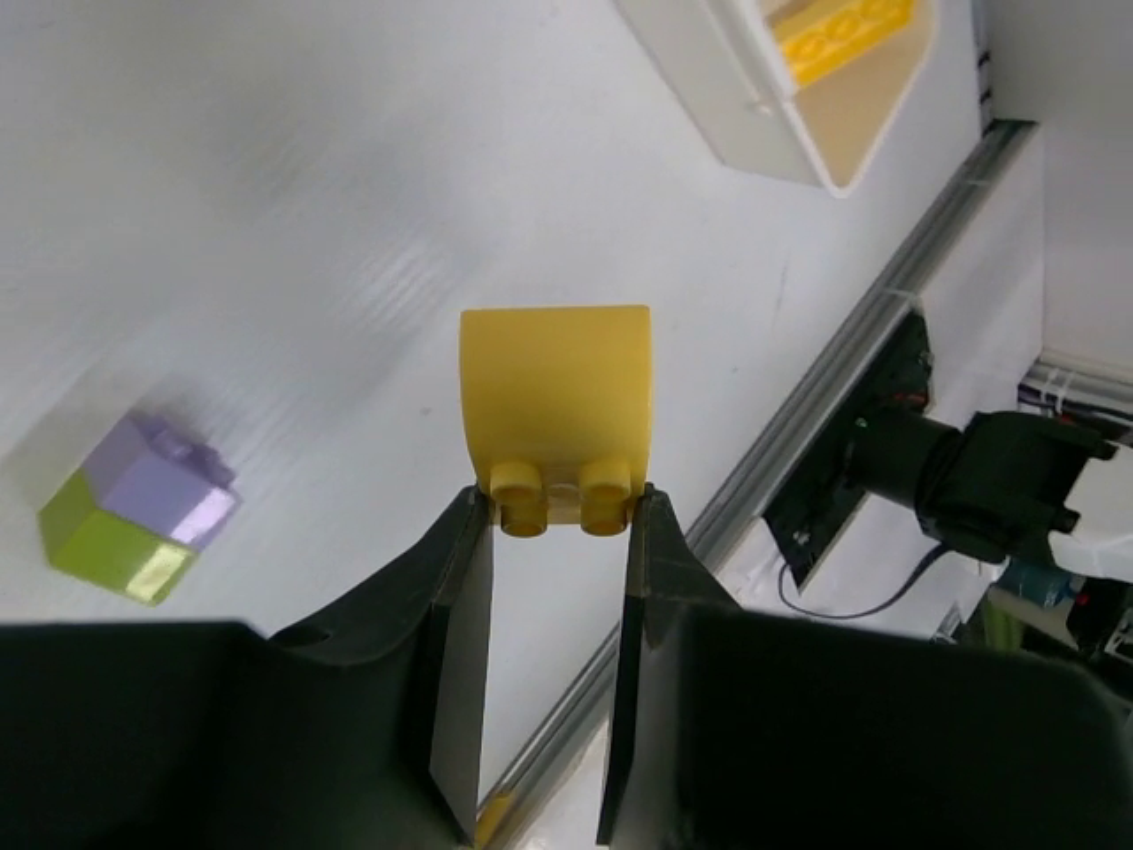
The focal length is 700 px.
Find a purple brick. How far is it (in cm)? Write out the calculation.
Position in the image: (151, 477)
Opposite edges: (99, 443), (225, 520)
Span in the image = sqrt((225 - 99)^2 + (520 - 443)^2) = 148 px
True span: about 4.2 cm
Depth = focal length * true span / span in the image = 700 * 4.2 / 148 = 19.9 cm
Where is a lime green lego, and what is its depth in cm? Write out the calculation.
Position in the image: (92, 544)
Opposite edges: (47, 505), (168, 591)
Span in the image = sqrt((168 - 47)^2 + (591 - 505)^2) = 148 px
True span: about 4.2 cm
Depth = focal length * true span / span in the image = 700 * 4.2 / 148 = 19.9 cm
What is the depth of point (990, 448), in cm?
41.7
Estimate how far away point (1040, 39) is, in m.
0.48
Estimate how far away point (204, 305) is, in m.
0.21
